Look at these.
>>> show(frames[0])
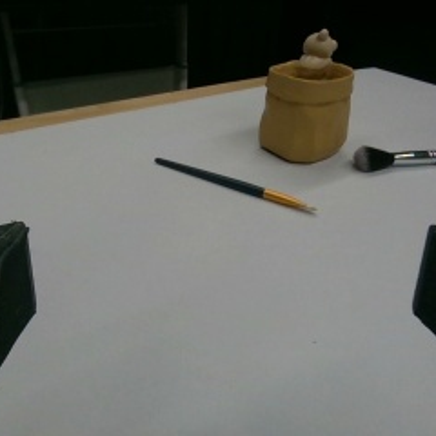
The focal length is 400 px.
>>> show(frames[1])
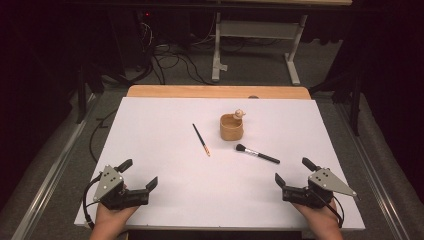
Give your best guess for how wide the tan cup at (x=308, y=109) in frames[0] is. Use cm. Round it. 8
